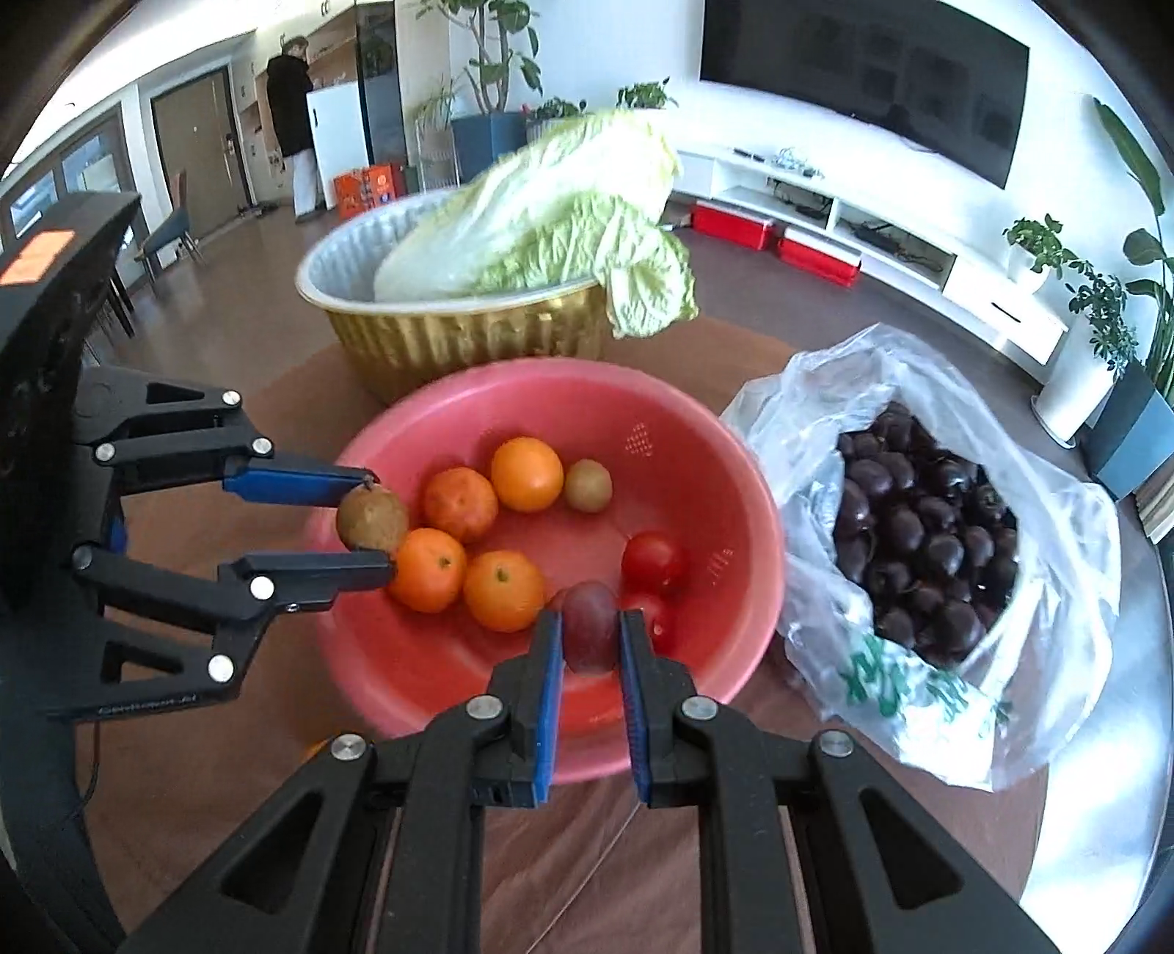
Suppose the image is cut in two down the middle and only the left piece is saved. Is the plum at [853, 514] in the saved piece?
No.
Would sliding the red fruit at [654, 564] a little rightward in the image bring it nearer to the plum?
Yes.
